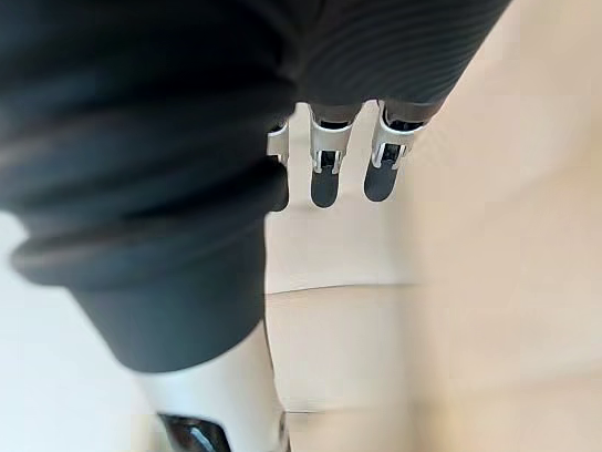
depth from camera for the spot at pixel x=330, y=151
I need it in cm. 16.9 cm.
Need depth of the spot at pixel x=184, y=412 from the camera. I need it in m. 0.065 m.
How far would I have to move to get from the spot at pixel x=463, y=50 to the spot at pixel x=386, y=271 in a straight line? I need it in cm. 50.2 cm.
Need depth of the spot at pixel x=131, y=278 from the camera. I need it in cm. 5.3 cm.
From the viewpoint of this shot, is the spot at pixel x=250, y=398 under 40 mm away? No.
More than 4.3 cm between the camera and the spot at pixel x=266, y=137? Yes.
